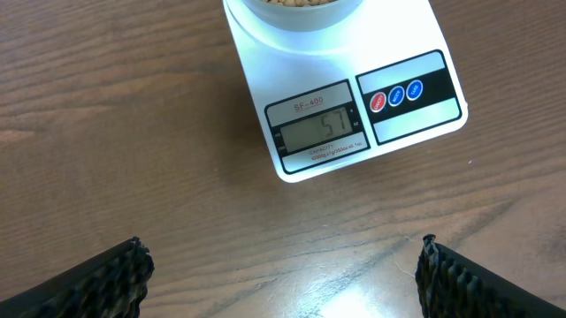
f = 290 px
In real life, the display is about 5.1 centimetres long.
A gripper closing on the display needs an opening of about 1.9 centimetres.
The range from the camera to the white scale is 21.6 centimetres.
